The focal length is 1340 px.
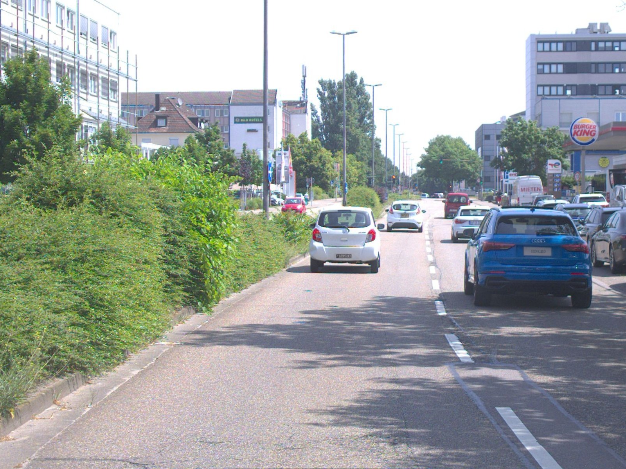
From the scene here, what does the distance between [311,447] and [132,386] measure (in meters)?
3.36

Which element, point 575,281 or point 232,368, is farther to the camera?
point 575,281

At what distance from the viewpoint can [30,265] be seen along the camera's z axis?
1146 centimetres

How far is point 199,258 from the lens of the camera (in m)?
18.5

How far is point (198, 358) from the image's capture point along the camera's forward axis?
45.9ft

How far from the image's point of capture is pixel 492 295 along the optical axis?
20532 millimetres

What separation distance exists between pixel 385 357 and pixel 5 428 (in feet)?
20.7

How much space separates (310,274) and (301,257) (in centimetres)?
192

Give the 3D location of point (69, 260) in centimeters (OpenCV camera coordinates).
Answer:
(-215, 23, 1184)

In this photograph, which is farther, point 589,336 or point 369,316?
point 369,316

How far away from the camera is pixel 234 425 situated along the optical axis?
977 cm

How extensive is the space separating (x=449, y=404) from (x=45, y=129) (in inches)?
1743

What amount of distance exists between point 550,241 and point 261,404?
1017 cm

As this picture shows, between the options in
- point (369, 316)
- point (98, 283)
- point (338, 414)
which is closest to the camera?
point (338, 414)

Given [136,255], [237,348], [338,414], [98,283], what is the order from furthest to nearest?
[237,348] → [136,255] → [98,283] → [338,414]

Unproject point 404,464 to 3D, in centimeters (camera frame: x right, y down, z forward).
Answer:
(57, 142, 832)

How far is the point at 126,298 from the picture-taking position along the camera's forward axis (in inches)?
476

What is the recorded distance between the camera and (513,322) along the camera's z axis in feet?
62.8

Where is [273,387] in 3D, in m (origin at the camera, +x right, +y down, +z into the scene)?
(-0.35, 1.34, 11.83)

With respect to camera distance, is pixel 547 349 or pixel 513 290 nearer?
pixel 547 349

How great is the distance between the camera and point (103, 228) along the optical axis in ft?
43.6

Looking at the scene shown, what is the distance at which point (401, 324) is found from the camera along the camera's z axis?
18.5 meters

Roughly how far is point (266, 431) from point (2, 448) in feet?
6.40
